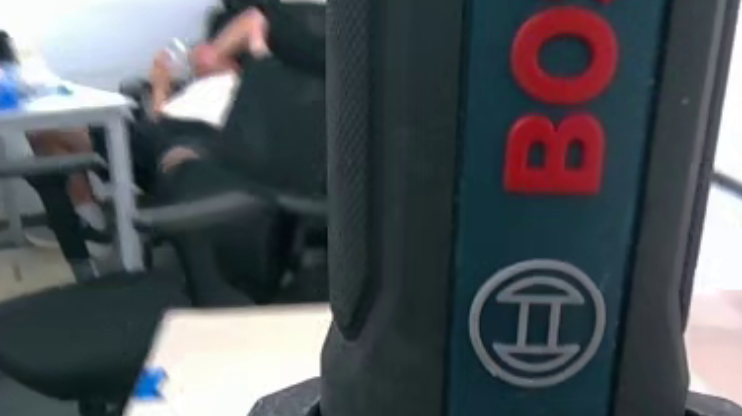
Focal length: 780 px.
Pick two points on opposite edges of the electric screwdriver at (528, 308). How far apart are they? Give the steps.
Actual span ≈ 3.2 cm
Edge pixels: (332, 305), (685, 311)
Span in pixels = sqrt((685 - 332)^2 + (311 - 305)^2) = 353 px
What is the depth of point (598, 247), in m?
0.064
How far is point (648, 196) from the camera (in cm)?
6.3
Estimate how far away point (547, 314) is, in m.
0.065
